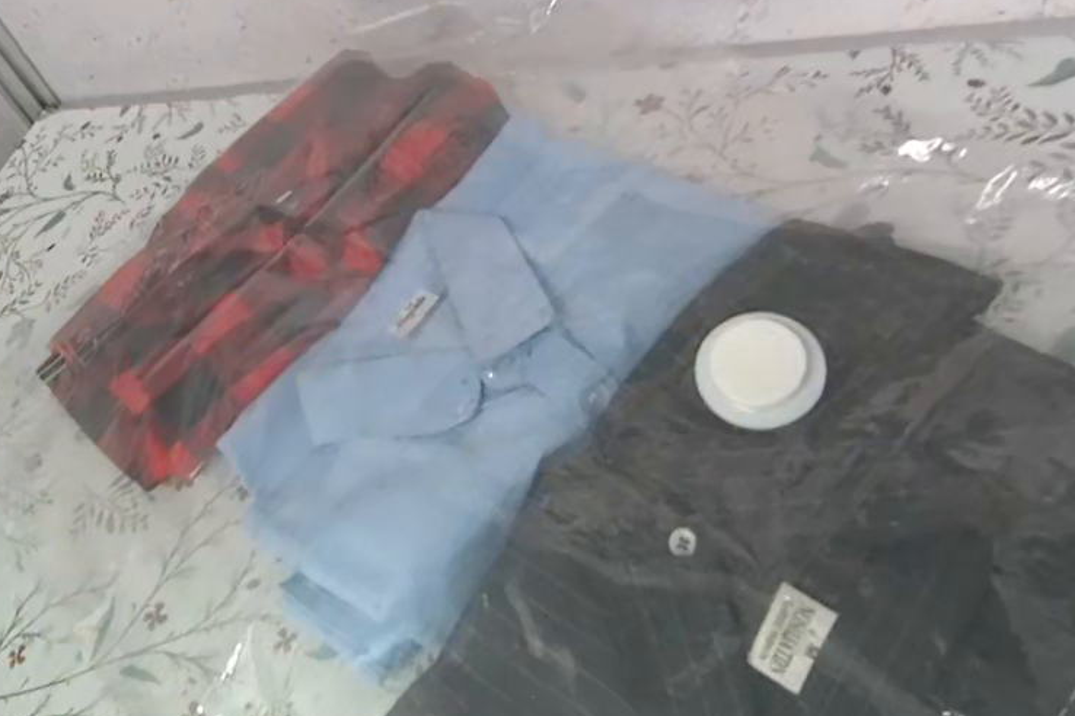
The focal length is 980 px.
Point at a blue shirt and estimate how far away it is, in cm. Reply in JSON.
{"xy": [388, 448], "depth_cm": 50.4}
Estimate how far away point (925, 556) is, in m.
0.378
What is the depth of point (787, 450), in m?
0.421
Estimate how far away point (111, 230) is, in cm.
77.7
